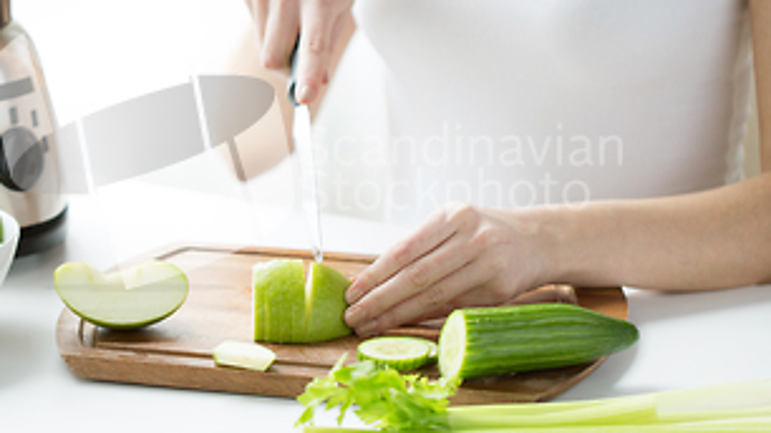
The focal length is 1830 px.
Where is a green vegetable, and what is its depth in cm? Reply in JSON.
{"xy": [550, 424], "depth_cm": 101.3}
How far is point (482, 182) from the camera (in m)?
1.54
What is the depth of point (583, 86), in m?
1.45
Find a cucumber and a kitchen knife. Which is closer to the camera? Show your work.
Cucumber: at (527, 338), depth: about 106.8 cm
Kitchen knife: at (306, 162), depth: about 123.7 cm
Depths: 106.8 < 123.7
Answer: cucumber
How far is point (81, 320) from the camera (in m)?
1.16
